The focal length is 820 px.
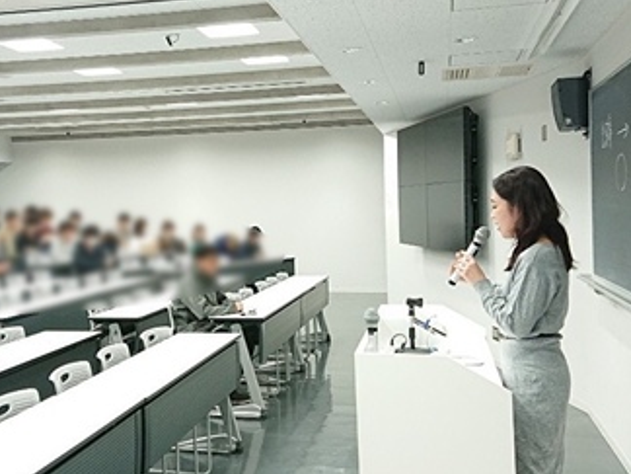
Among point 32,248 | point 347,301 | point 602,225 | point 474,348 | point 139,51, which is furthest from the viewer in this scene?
point 347,301

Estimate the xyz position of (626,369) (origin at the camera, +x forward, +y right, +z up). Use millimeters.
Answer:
(4903, 1732, -744)

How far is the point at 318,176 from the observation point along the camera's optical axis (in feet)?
49.8

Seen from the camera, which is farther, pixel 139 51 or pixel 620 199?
pixel 139 51

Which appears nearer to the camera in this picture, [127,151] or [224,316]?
[224,316]

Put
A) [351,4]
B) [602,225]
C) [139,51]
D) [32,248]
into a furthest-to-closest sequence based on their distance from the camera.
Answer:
[139,51]
[32,248]
[602,225]
[351,4]

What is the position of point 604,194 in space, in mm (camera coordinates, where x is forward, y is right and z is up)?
(5054, 1677, 255)

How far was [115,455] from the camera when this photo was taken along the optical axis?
10.4 ft

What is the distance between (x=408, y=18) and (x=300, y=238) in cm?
1067

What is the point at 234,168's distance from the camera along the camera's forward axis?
15.4 m

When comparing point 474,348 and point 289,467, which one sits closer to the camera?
point 474,348

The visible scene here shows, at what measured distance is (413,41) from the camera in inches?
210

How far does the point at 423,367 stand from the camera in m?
2.87

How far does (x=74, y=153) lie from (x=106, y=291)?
9.54 m

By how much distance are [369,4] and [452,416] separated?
2290mm

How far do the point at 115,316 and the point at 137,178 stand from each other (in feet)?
30.0

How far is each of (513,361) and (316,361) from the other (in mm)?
5478

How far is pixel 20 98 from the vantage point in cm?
955

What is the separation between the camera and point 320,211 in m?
15.2

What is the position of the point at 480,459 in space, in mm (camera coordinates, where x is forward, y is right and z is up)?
(2847, 541, -741)

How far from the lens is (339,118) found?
45.6 feet

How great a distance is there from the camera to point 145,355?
454 centimetres

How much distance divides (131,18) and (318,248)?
947 centimetres
